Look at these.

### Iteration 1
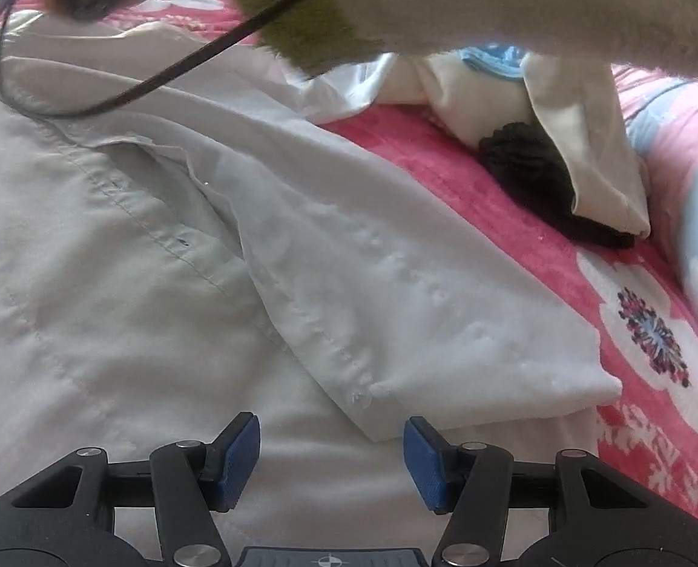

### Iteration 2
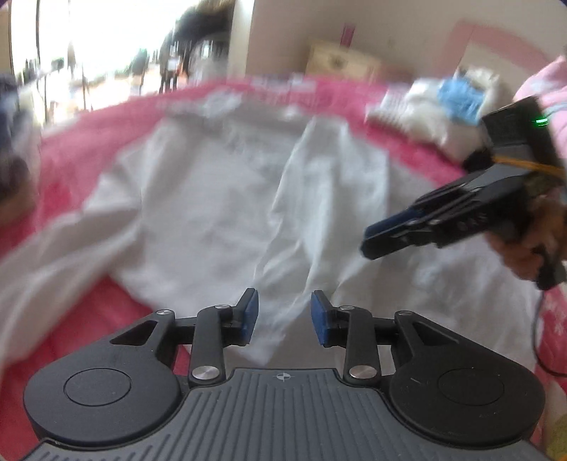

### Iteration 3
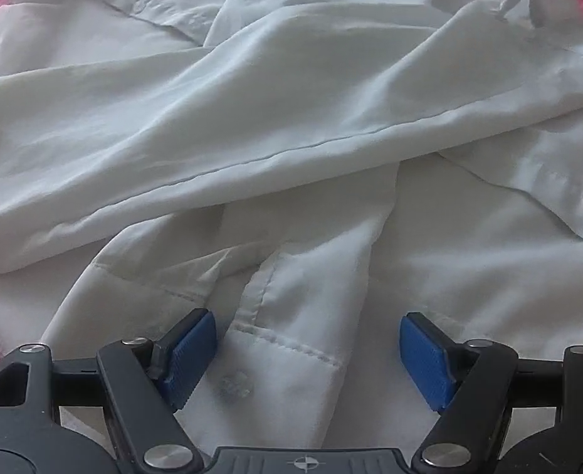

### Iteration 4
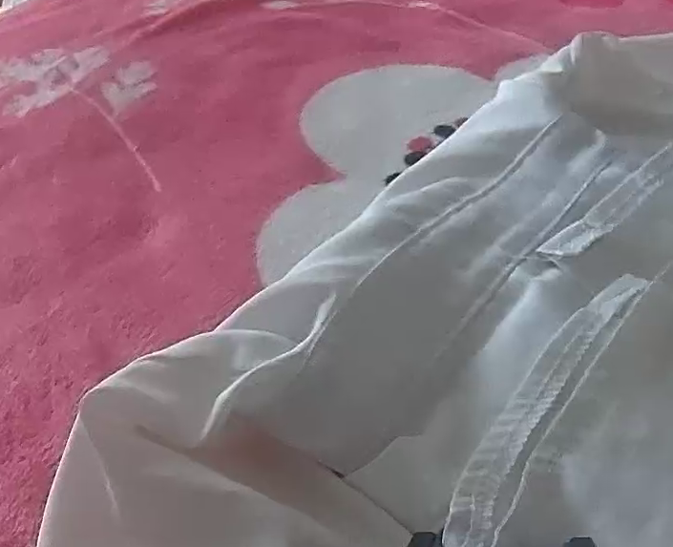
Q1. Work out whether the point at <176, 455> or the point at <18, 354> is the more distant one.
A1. point at <18, 354>

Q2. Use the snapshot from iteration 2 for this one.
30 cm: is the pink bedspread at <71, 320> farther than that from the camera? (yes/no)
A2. No

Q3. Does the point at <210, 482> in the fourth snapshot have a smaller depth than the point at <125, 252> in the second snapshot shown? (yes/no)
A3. Yes

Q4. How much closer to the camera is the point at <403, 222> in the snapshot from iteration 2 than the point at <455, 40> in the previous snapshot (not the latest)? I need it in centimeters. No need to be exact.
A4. 4

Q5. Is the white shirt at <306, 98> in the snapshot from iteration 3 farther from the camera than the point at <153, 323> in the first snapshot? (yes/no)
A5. Yes

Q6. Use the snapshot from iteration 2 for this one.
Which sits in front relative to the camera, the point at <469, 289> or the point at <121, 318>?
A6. point at <121, 318>

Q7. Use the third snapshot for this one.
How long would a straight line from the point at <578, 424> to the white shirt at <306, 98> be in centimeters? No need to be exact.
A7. 19

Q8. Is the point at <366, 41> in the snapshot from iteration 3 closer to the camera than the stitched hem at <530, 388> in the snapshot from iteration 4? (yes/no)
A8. No

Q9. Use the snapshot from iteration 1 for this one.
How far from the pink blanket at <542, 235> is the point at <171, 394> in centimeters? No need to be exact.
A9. 40

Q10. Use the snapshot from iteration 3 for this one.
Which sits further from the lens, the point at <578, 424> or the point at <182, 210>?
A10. point at <182, 210>

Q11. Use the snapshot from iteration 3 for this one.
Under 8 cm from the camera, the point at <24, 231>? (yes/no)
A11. No

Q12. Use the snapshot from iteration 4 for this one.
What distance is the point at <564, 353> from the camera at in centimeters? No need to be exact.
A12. 18

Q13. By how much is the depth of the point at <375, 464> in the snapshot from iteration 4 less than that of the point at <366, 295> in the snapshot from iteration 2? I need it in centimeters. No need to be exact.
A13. 5

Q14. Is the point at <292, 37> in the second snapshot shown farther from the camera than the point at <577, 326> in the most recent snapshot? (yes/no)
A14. Yes

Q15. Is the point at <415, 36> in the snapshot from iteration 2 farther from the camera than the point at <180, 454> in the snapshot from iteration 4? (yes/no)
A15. Yes

